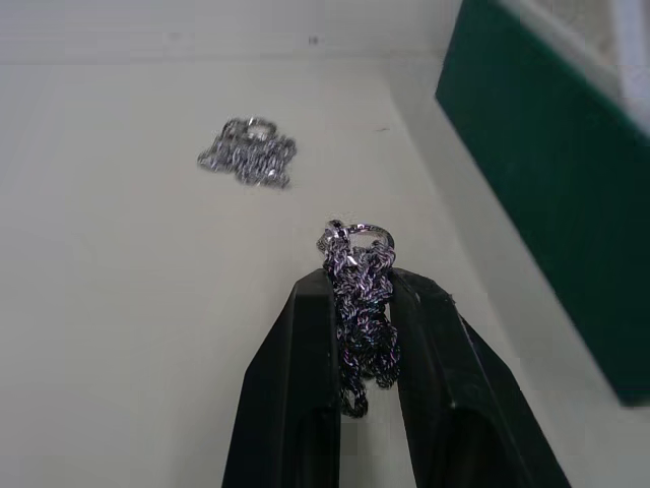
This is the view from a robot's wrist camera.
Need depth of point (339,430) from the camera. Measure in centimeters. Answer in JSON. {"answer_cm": 6.1}
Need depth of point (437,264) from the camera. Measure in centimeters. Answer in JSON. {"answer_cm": 14.6}
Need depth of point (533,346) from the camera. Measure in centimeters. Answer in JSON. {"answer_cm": 12.8}
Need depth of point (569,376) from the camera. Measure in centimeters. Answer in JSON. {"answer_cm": 12.2}
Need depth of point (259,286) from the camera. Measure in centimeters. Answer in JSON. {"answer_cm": 13.7}
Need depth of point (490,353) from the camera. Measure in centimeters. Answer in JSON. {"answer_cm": 6.7}
